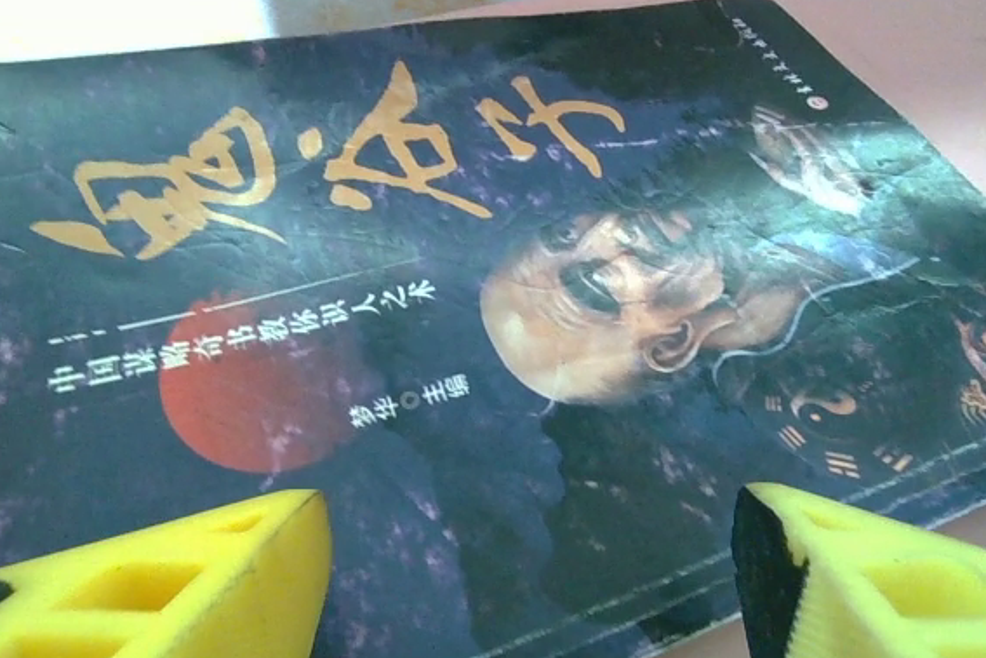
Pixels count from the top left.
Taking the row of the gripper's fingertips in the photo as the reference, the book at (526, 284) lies above it.
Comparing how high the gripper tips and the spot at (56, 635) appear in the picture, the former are higher.
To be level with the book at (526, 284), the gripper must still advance 52 mm.
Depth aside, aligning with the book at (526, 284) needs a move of 0 mm to the right and 10 mm up.
